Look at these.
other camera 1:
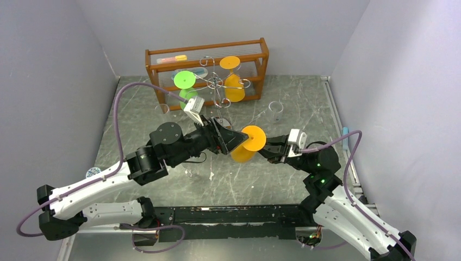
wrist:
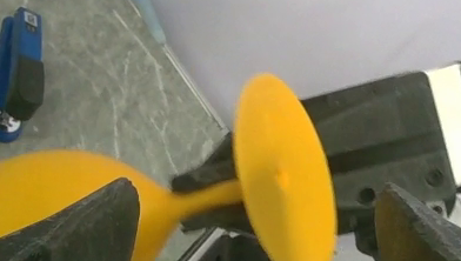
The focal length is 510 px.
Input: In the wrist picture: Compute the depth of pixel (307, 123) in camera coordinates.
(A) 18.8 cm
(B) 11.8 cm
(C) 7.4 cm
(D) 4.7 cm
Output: (A) 18.8 cm
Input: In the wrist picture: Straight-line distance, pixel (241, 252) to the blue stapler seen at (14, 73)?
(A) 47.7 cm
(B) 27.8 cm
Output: (B) 27.8 cm
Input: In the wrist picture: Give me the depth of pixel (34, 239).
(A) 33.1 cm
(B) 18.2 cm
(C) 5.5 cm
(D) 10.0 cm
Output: (D) 10.0 cm
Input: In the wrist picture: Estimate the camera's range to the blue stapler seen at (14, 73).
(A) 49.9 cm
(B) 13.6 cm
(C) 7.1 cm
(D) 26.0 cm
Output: (A) 49.9 cm
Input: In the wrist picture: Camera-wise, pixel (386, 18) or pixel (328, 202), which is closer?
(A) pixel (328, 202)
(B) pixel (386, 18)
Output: (A) pixel (328, 202)
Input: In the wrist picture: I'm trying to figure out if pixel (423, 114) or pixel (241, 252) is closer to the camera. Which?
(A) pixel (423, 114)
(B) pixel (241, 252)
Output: (A) pixel (423, 114)
